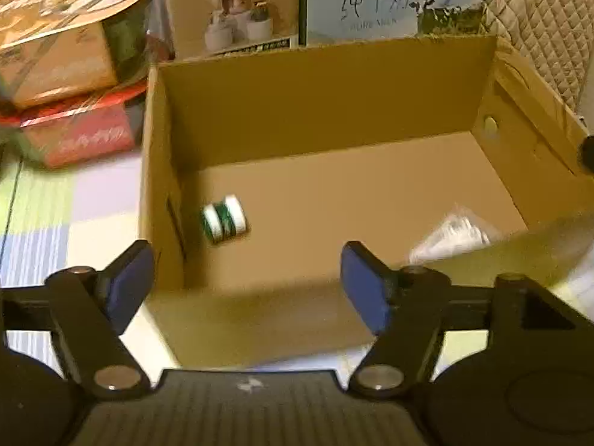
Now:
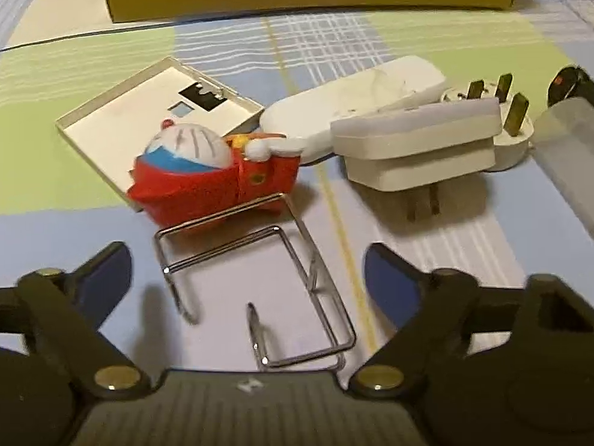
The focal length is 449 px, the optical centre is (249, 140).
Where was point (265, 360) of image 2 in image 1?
out of view
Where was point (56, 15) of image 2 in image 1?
hidden
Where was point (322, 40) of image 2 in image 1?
hidden
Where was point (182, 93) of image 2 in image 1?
out of view
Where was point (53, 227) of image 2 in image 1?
out of view
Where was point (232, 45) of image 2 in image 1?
hidden
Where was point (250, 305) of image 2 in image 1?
out of view
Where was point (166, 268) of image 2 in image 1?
out of view
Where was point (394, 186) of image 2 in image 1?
out of view
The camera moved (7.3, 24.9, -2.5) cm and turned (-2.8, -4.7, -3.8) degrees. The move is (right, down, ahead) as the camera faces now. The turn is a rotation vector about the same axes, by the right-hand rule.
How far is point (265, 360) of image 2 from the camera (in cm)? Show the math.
In image 1: out of view, so can't triangulate
Estimated depth ≈ 15.0 cm
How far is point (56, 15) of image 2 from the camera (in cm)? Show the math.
In image 1: hidden, so can't triangulate
Estimated depth ≈ 36.0 cm
